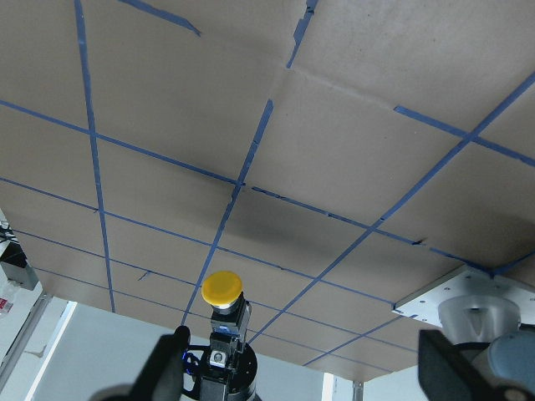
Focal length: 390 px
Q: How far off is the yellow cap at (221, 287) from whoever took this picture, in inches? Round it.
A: approximately 22 inches
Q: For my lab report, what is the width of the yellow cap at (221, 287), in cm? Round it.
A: approximately 6 centimetres
